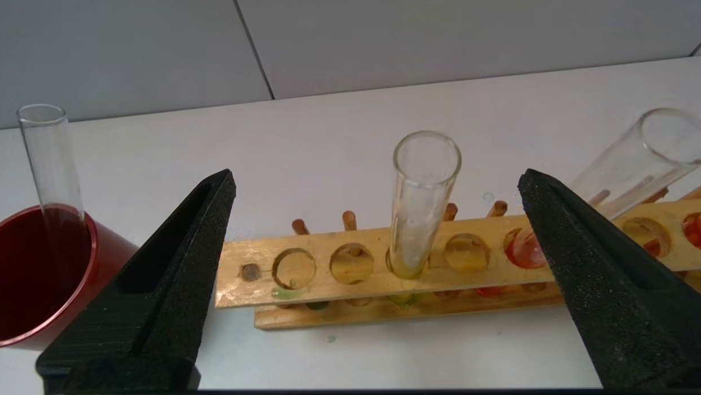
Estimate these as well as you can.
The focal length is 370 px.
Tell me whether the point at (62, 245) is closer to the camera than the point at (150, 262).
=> no
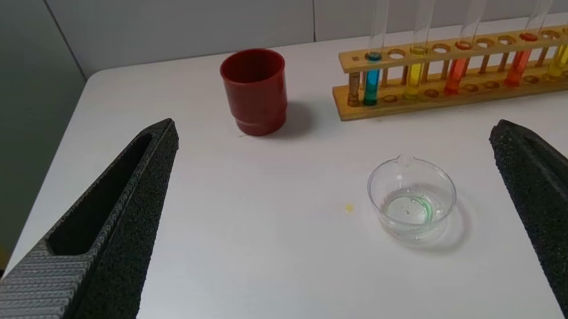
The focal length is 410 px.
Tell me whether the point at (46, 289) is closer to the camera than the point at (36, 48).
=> yes
